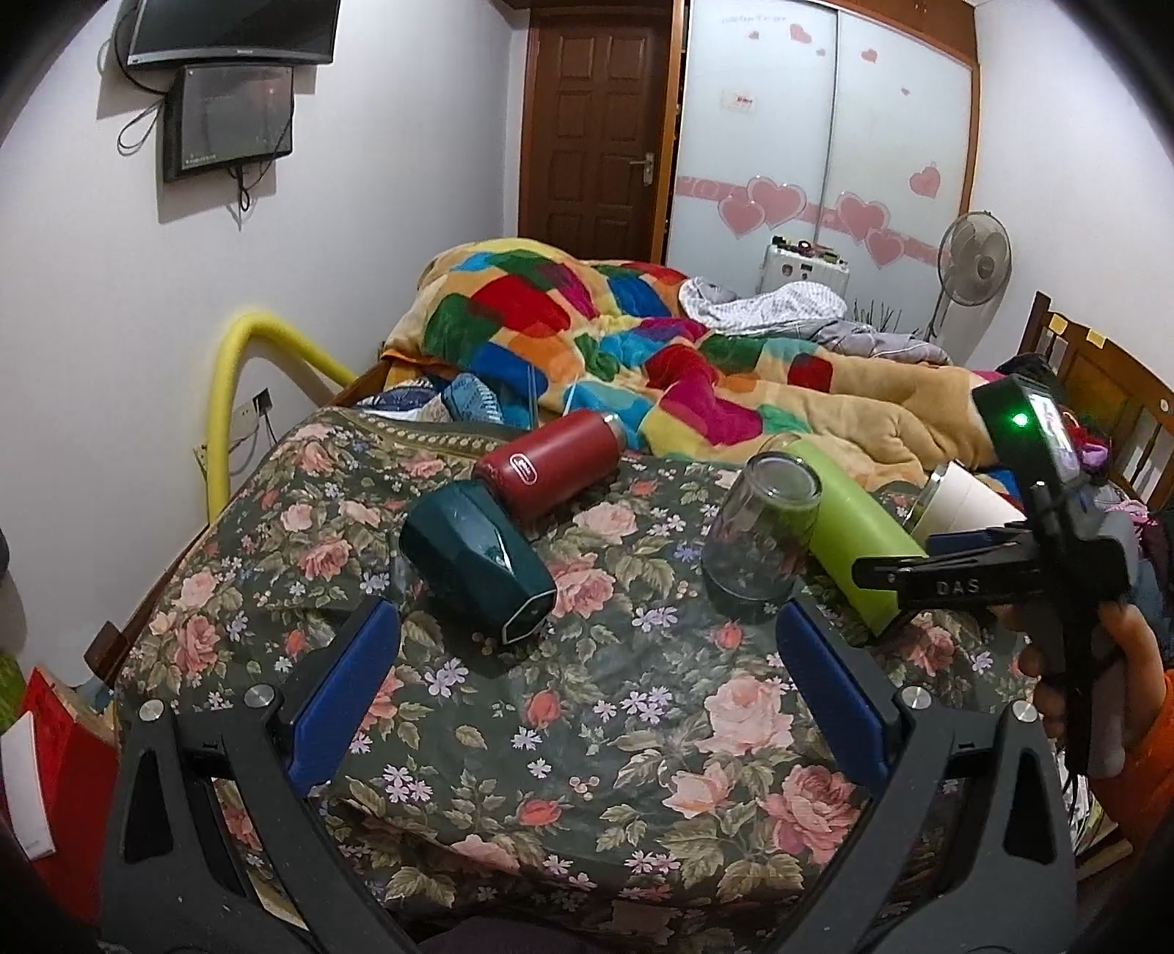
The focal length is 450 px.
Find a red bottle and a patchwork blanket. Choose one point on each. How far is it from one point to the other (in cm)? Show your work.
Red bottle: at (550, 470), depth: about 32.8 cm
Patchwork blanket: at (624, 346), depth: about 83.9 cm
Difference across the image: about 25.9 cm
Depth difference = 83.9 - 32.8 = 51.1 cm
Total distance = sqrt(difference across the image^2 + depth difference^2) = sqrt(25.9^2 + 51.1^2) = 57.3 cm
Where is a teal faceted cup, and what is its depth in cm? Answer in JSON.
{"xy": [477, 566], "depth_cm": 24.3}
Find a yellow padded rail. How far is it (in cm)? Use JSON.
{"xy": [220, 416], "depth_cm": 86.8}
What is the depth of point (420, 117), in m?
1.394
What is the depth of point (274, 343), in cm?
107.1
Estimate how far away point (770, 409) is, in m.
0.682
